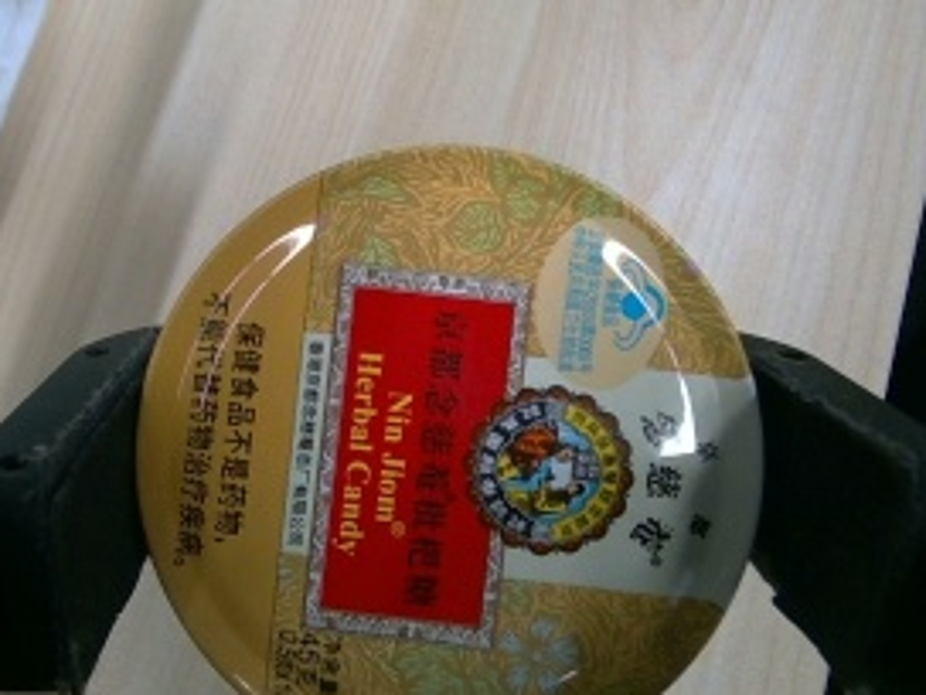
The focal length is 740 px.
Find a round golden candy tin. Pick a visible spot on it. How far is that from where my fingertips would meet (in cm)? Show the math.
Where the fingertips would meet: pixel (431, 376), depth ~ 11.4 cm
Round golden candy tin: pixel (451, 454), depth ~ 7.9 cm
Ahead = object depth - fingertip depth = 7.9 - 11.4 = -3.5 cm
Right of the fingertips ~ -0.1 cm
Down from the fingertips ~ 0.6 cm
Distance = sqrt(ahead**2 + right**2 + down**2) = sqrt((-3.5)**2 + (-0.1)**2 + 0.6**2) = 3.6 cm
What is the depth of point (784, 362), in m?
0.089
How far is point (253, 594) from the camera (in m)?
0.080
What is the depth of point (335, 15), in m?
0.186
